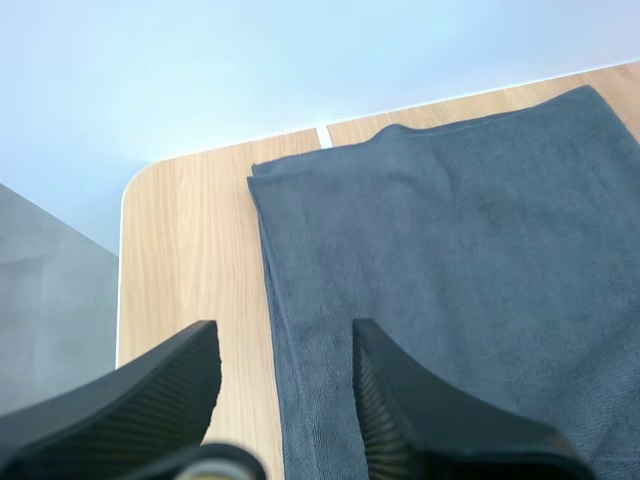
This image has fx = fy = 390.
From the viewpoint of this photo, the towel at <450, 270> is 0.306 meters away.
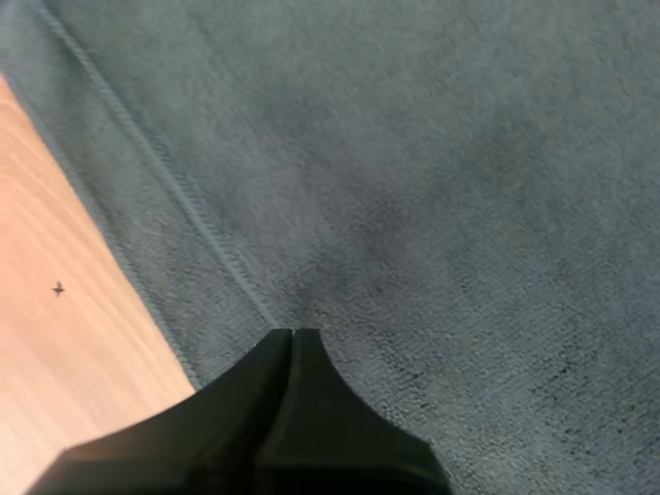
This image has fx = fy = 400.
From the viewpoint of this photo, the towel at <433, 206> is 0.152 meters away.
